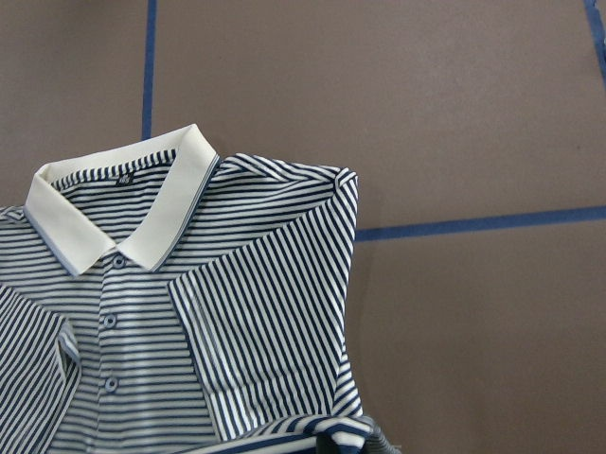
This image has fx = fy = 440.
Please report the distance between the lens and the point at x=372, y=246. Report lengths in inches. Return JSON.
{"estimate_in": 13.4}

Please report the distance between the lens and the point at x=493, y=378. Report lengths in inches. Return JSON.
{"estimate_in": 11.9}

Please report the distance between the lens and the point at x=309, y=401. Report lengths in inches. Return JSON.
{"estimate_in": 11.9}

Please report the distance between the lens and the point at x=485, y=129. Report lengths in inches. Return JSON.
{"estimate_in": 13.7}

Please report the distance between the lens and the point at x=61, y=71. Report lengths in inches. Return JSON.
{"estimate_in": 17.7}

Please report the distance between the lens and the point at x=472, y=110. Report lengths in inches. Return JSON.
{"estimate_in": 14.0}

